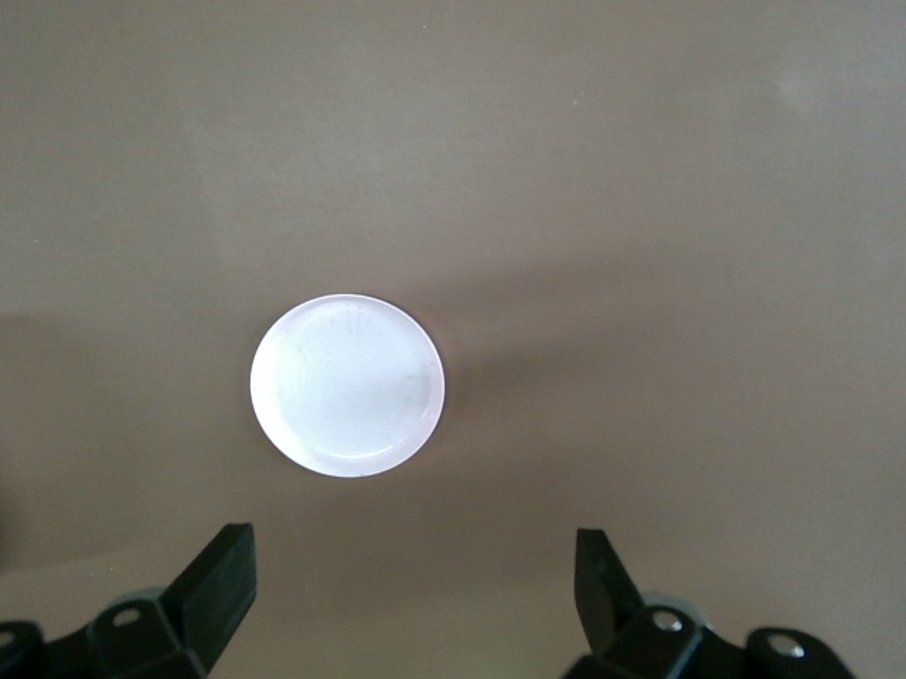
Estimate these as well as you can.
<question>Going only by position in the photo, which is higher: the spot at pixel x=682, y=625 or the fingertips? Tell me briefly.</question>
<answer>The fingertips are higher in the photo.</answer>
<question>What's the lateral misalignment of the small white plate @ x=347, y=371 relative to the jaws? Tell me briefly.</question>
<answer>Maybe 9.3 centimeters to the left.</answer>
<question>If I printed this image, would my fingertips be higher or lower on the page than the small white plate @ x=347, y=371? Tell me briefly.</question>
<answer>The fingertips are lower in the image.</answer>
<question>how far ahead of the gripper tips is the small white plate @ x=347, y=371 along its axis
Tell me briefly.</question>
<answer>Close to 37.9 centimeters.</answer>
